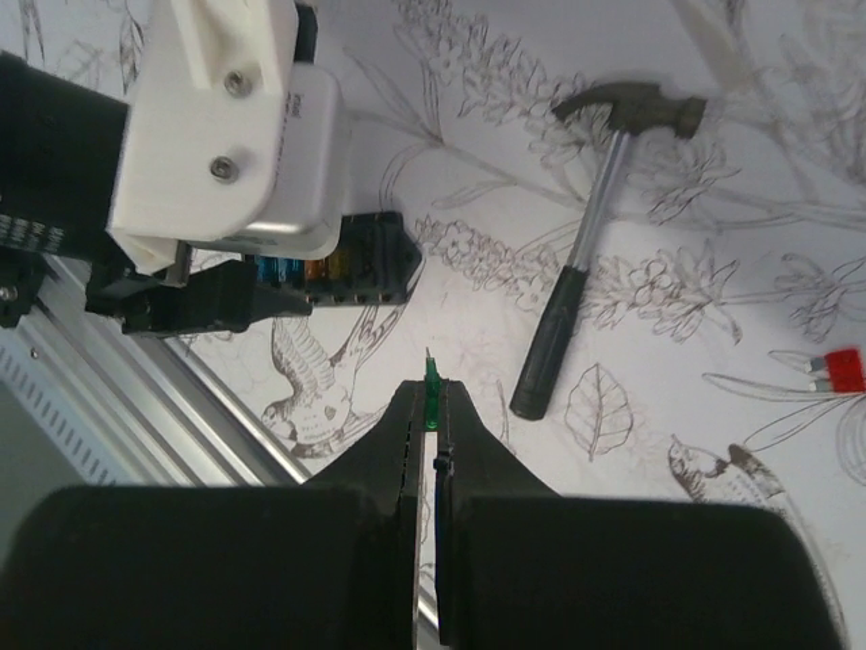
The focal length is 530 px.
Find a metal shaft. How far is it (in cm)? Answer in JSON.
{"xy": [582, 253], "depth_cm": 25.4}
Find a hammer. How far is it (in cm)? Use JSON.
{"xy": [642, 109], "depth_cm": 23.2}
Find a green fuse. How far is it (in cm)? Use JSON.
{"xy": [435, 386], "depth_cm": 13.4}
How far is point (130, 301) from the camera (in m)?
0.209
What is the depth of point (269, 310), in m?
0.233
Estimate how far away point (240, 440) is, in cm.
36.6
